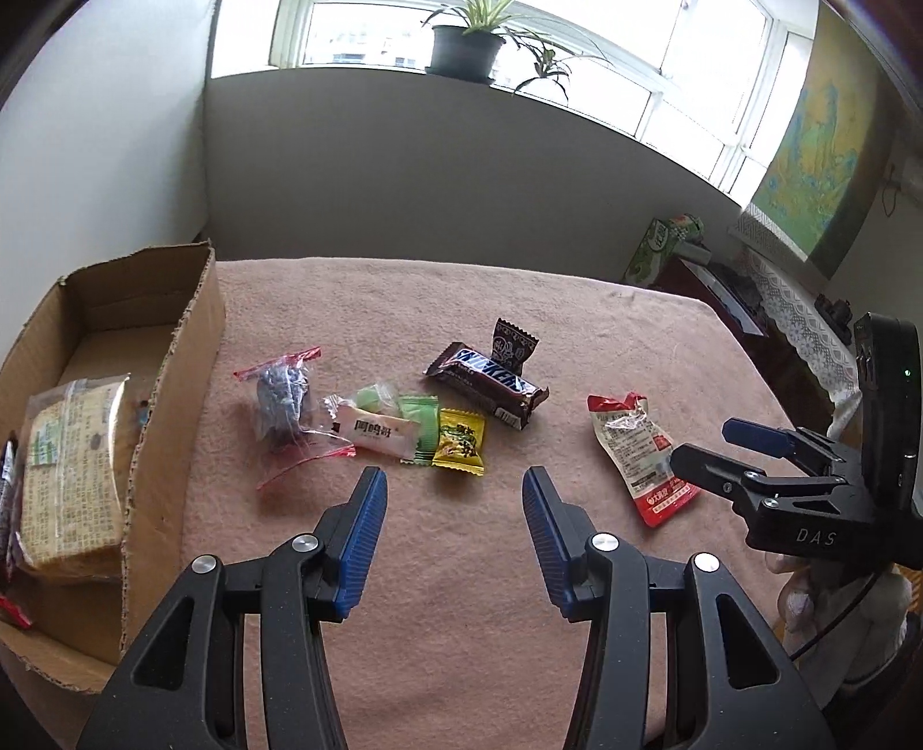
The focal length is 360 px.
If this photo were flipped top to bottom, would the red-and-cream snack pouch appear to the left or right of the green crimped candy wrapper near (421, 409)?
Right.
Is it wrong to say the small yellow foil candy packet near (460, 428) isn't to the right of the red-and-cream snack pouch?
No.
